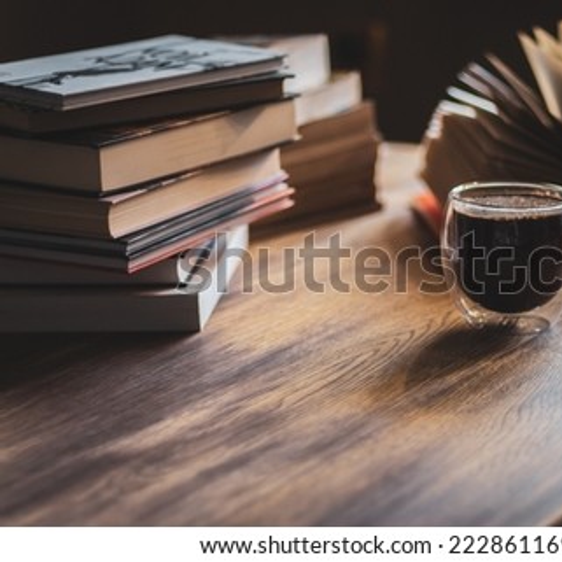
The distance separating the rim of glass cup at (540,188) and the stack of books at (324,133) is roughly 0.249 metres.
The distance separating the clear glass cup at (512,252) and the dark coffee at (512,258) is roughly 0.004 metres.
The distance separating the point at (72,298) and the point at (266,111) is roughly 0.191 metres.
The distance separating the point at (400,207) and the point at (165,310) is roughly 0.324 metres.
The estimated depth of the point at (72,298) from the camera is 1.167 metres.
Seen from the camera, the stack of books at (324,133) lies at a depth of 1.396 metres.
